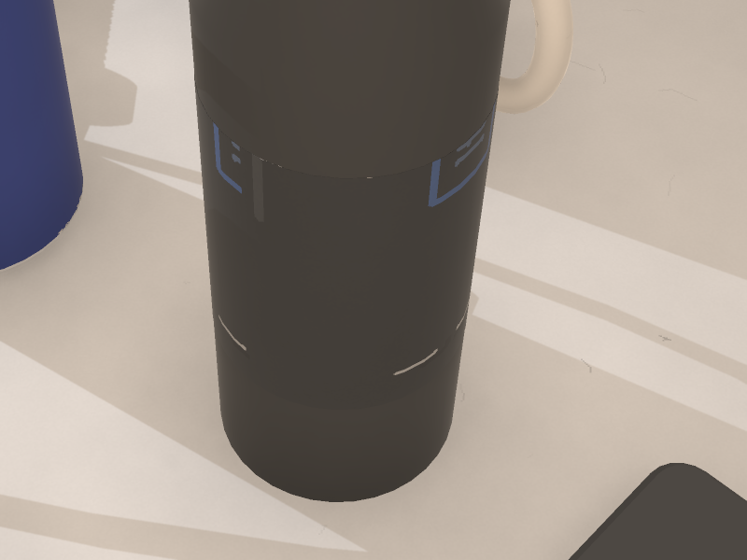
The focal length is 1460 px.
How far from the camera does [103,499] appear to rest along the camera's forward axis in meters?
0.356

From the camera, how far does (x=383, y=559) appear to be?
0.348 metres

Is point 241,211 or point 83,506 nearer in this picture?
point 241,211

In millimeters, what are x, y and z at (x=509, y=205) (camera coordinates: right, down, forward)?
(39, -21, 423)

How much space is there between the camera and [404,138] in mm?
264

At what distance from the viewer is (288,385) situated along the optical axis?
12.73 inches

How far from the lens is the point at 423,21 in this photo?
0.249 meters

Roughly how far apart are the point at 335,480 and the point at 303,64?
13.1cm

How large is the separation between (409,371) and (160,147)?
143 millimetres

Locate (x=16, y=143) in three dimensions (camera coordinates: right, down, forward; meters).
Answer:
(-0.090, -0.034, 0.367)

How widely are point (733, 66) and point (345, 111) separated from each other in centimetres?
24.3

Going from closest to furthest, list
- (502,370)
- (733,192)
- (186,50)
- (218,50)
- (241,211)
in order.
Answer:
(218,50) → (241,211) → (502,370) → (733,192) → (186,50)

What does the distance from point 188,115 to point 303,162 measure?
0.182m

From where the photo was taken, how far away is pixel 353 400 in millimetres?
324

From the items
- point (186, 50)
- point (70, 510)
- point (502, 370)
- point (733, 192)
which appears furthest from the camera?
point (186, 50)

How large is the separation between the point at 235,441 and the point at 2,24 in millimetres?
114

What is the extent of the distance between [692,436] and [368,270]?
0.410ft

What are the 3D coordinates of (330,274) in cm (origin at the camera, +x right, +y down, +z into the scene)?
(-0.9, -0.1, 29.1)

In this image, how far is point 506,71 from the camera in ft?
1.507

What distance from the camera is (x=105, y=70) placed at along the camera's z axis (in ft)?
1.486

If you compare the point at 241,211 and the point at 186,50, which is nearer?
the point at 241,211

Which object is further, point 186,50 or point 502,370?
point 186,50

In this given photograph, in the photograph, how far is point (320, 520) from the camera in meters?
0.354
